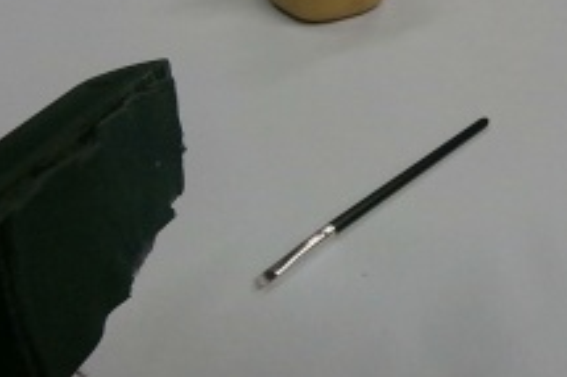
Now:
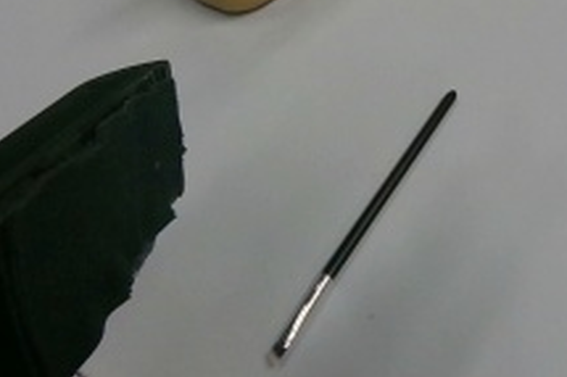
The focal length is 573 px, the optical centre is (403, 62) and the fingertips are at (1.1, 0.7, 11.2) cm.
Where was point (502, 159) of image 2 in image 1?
[521, 180]
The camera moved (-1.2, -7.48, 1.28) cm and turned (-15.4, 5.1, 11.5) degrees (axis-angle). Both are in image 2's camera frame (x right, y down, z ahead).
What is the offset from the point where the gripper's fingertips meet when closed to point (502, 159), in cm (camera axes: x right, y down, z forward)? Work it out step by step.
In image 1: (521, 180)
Lens distortion: small
With the camera's turn undone = (521, 180) rotated by (15.4, -5.1, -11.5) degrees = (473, 5)
Shift in y = 5 - 159 = -154 px
Pixels from centre = 5 - 62 = -57 px
Depth = (focal length · move down - pixels from centre · move ahead) / shift = (573 · (-7.48) - (-57) · 1.28) / (-154) = (-4286.04 - (-72.96)) / (-154) = -4213.08 / (-154) = 27.4 cm
Right of the camera = (x - centre x) · depth / focal length = (502 - 403) · 27.4 / 573 = 4.7 cm
Down from the camera = (y - centre y) · depth / focal length = (159 - 62) · 27.4 / 573 = 4.6 cm
From the fingertips = (right, down, depth) - fingertips = (4.7, 4.6, 27.4) - (1.1, 0.7, 11.2) = (3.6, 3.9, 16.2) cm
Between the fingers? no
